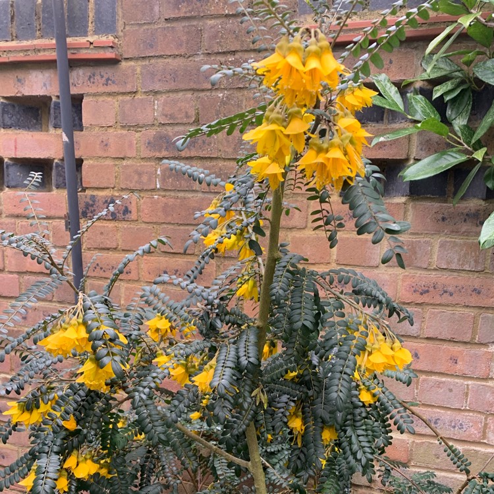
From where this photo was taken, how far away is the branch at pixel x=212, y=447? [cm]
about 135.6 cm
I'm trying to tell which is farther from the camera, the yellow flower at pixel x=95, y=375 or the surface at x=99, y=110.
the surface at x=99, y=110
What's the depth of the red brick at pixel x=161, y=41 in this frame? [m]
about 1.765 m
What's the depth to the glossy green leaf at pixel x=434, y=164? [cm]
about 156.0 cm
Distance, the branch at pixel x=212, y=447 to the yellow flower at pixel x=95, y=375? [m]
about 0.306 m
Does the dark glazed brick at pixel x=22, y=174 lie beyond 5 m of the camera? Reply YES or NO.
NO
